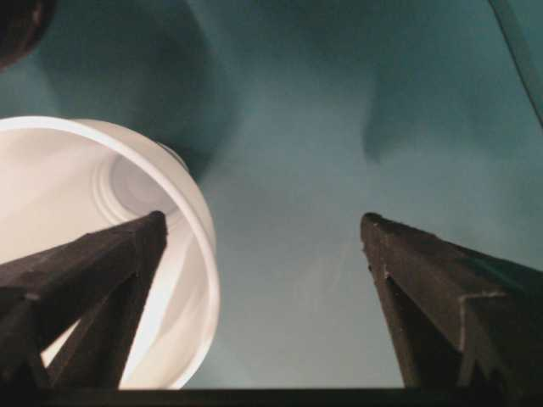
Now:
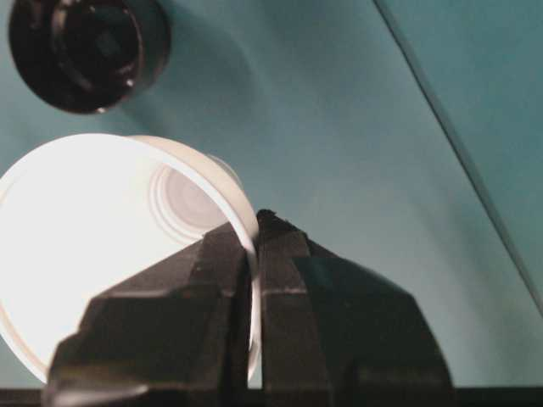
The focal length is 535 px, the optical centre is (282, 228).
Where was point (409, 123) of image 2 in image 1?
[500, 134]
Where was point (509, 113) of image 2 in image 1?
out of view
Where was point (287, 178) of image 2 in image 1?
[269, 228]
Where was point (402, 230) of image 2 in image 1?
hidden
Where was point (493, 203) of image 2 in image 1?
out of view
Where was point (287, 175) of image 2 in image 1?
[269, 223]
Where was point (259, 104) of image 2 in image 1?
[217, 93]
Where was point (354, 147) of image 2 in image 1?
[394, 175]
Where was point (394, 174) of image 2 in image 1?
[464, 225]
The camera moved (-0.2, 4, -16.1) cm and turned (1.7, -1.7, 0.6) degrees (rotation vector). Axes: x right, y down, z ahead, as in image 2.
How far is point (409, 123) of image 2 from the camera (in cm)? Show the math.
Match in image 1: (500, 134)
Lens distortion: small
With the camera's turn undone = (500, 134) rotated by (-1.7, 1.7, -0.6) degrees = (517, 147)
Disparity in x = 517 − 409 = 108 px
Pixels from centre = 517 − 282 = 235 px
Depth = (focal length × move right − pixels from centre × move ahead) / disparity = (535 × (-0.2) − 235 × (-16.1)) / 108 = (-107 − (-3783.5)) / 108 = 3676.5 / 108 = 34.0 cm
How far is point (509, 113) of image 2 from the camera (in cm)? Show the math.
Match in image 1: out of view, so can't triangulate
Depth by eye ≈ 33.2 cm
